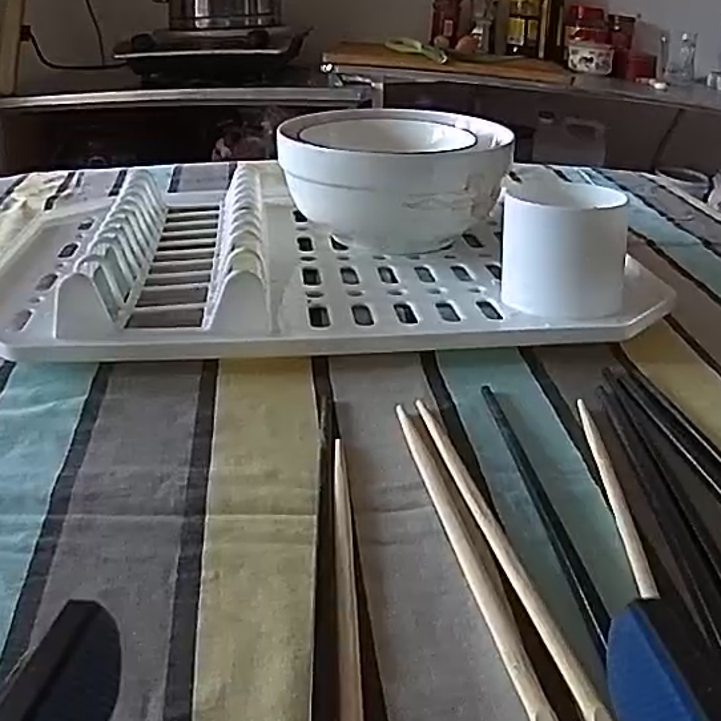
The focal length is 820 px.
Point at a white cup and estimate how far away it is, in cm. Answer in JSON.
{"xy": [567, 233], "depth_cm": 39.6}
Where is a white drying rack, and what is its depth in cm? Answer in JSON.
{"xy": [145, 276], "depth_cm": 47.4}
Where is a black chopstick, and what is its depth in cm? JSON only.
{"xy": [538, 491], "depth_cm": 29.5}
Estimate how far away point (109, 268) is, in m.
0.421
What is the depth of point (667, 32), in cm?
154.4
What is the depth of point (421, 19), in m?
1.687
